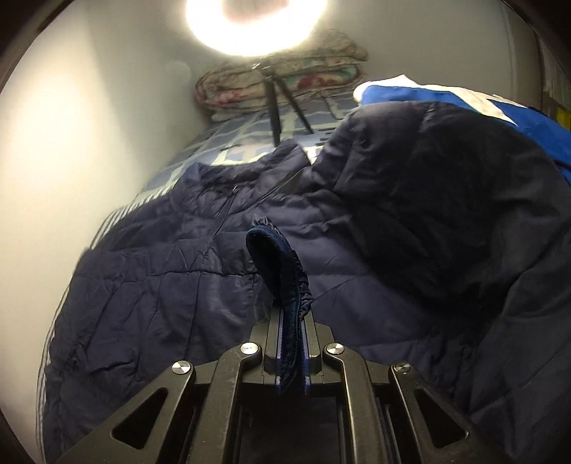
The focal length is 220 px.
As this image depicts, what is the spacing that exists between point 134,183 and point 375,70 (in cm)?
104.6

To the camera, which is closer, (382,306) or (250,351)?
(250,351)

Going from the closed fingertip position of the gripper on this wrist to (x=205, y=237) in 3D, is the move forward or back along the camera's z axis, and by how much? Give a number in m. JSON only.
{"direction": "forward", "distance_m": 0.082}

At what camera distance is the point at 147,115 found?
20.43 inches

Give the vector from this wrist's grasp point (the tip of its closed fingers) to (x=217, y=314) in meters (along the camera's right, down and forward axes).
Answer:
(-0.049, 0.012, 0.014)

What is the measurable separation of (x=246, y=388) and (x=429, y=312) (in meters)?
0.132

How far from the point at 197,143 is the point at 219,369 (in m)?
0.743

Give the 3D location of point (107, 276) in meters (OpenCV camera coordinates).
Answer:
(-0.235, 0.043, 0.218)

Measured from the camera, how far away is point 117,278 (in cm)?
20.8

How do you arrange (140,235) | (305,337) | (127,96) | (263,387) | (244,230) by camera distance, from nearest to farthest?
1. (263,387)
2. (305,337)
3. (244,230)
4. (140,235)
5. (127,96)

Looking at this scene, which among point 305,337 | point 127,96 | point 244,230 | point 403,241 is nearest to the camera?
point 305,337

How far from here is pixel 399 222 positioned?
0.414 ft

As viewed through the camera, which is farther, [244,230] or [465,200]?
[244,230]

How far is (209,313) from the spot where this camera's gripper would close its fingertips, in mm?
60

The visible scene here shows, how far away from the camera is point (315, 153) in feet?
1.057

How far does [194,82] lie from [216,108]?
18.7cm

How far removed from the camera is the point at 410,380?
0.056 metres

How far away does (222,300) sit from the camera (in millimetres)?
152

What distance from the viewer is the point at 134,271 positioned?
0.209 m

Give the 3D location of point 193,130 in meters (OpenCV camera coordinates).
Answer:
(-0.374, -0.464, 0.757)

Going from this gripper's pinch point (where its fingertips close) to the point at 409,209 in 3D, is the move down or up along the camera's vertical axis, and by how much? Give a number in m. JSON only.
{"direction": "up", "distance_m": 0.058}

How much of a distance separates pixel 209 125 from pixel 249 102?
205mm

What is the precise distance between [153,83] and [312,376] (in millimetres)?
893

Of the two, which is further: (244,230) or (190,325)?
(244,230)

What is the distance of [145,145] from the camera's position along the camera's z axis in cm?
53.1

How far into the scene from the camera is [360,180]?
0.153m

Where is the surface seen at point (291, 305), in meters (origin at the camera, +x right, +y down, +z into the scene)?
(0.003, 0.031, 0.108)
